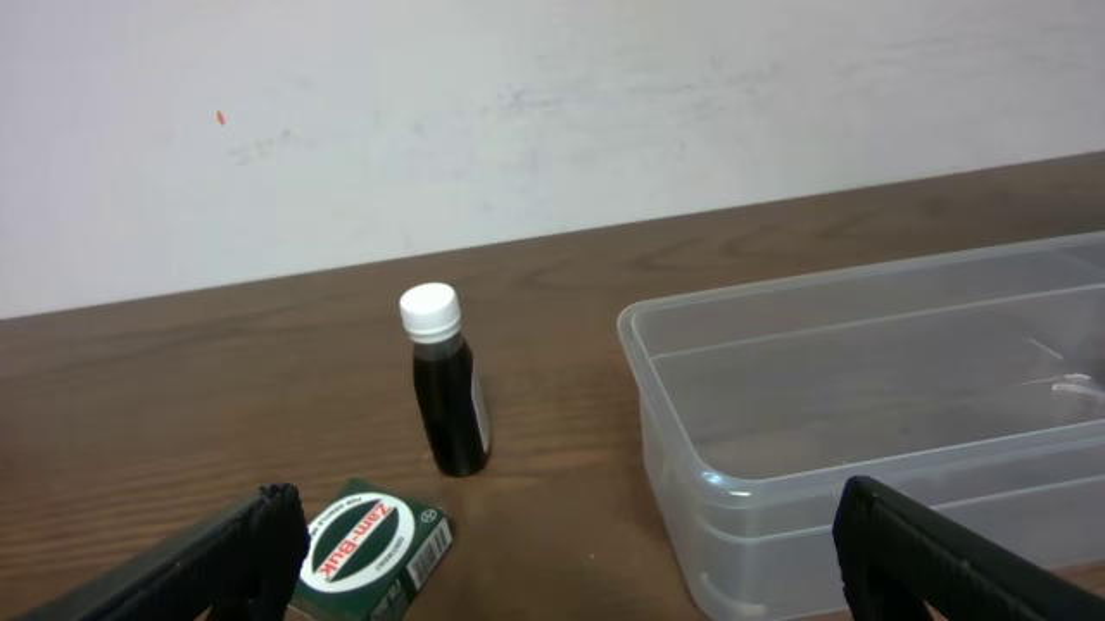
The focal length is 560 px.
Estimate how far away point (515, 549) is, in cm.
29.8
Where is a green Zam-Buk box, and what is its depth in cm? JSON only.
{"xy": [382, 537], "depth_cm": 27.9}
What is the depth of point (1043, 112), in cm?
64.5
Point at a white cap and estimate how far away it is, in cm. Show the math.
Location: (427, 302)
Opposite edges: (423, 284), (437, 339)
Size in pixels = sqrt((437 - 423)**2 + (339 - 284)**2) = 57 px
Physical size ~ 3.2 cm
Distance = focal length * physical size / size in pixels = 560 * 3.2 / 57 = 31.4 cm
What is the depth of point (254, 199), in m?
0.560
